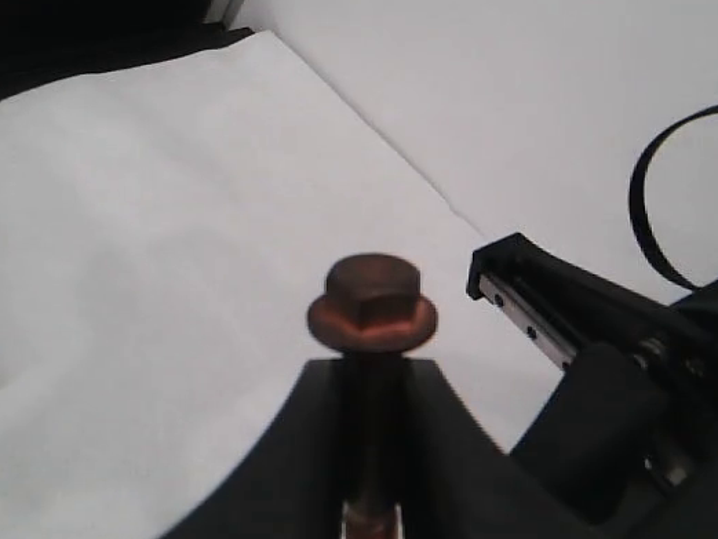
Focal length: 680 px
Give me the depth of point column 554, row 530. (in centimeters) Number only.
7.0
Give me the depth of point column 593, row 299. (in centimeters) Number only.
19.7
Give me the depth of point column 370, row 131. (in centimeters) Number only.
81.9
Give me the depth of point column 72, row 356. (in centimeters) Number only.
44.7
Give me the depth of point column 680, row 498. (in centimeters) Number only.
15.2
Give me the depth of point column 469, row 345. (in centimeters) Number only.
67.5
